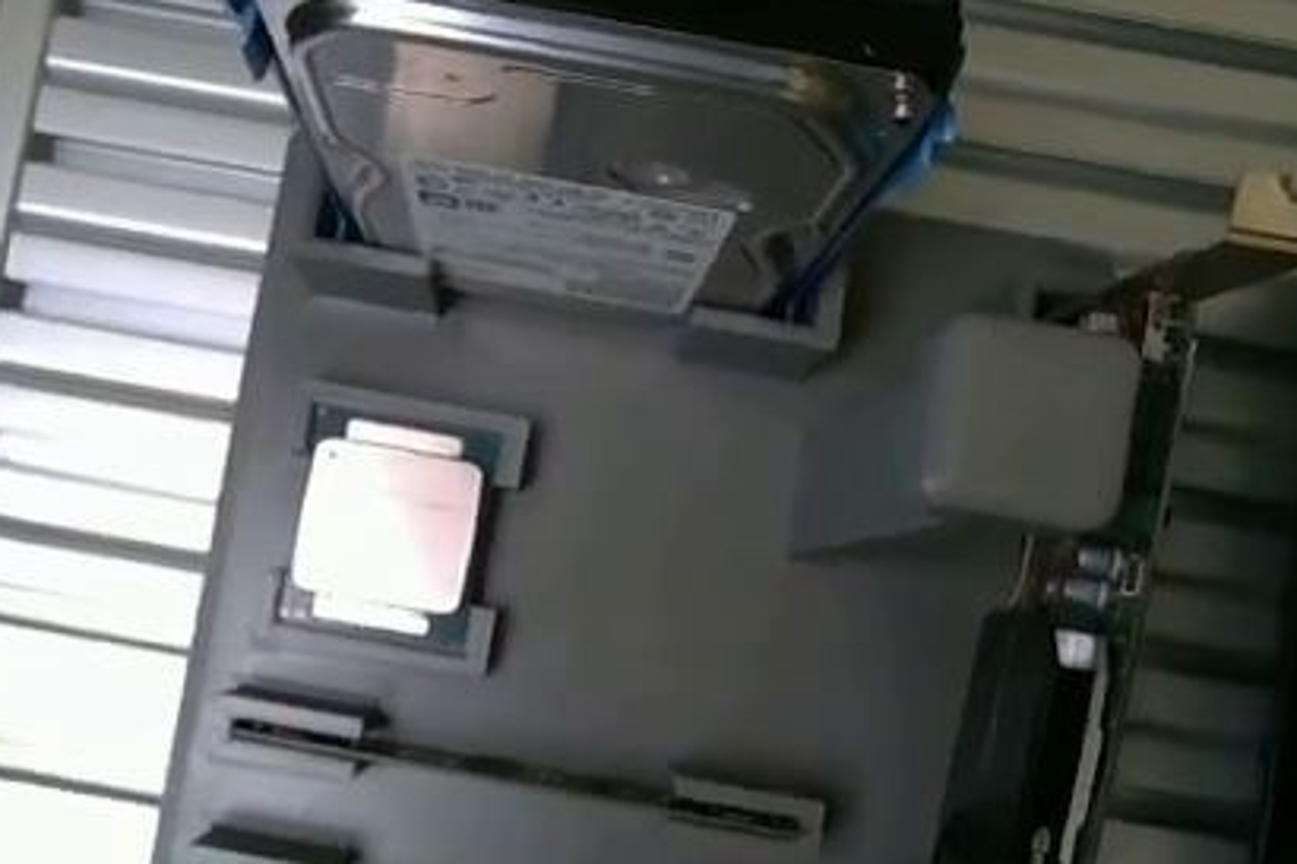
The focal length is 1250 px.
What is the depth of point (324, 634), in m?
0.305
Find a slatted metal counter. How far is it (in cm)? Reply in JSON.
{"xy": [77, 830], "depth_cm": 32.4}
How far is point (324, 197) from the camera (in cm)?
28.4
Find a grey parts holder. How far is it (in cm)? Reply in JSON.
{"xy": [707, 606], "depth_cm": 31.5}
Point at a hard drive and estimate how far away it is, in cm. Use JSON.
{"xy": [596, 144], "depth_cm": 20.1}
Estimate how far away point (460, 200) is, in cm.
24.0
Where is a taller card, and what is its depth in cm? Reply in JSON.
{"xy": [1054, 795], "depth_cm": 23.9}
